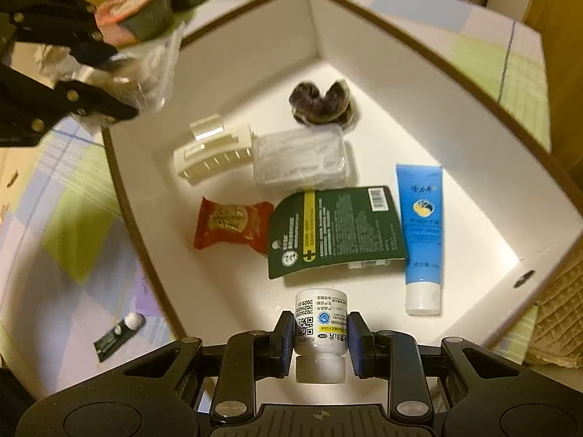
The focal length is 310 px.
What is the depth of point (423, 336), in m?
0.240
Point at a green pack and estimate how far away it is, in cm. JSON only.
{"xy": [316, 229], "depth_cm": 25.2}
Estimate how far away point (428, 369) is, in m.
0.086
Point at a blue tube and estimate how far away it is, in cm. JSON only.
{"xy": [420, 183], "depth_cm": 27.1}
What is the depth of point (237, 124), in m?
0.321
